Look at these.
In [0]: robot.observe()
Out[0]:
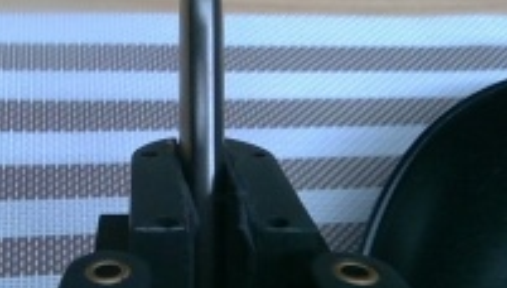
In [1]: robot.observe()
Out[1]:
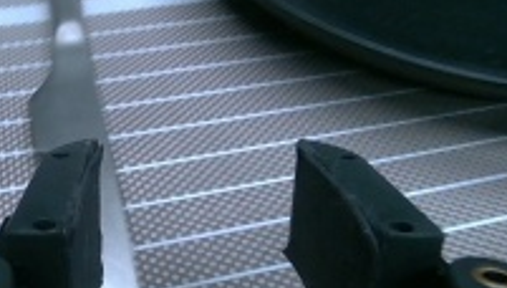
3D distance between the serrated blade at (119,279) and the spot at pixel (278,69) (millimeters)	93
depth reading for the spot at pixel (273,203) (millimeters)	149
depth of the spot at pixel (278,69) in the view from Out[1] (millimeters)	188
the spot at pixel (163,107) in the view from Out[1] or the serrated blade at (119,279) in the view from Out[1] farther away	spot at pixel (163,107) in the view from Out[1]
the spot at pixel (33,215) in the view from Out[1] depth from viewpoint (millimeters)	72
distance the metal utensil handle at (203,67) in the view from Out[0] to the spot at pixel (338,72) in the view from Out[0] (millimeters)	117
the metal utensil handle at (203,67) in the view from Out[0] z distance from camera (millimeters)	94
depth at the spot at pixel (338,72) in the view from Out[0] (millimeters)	204
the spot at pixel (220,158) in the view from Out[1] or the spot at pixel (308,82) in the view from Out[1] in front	spot at pixel (220,158) in the view from Out[1]
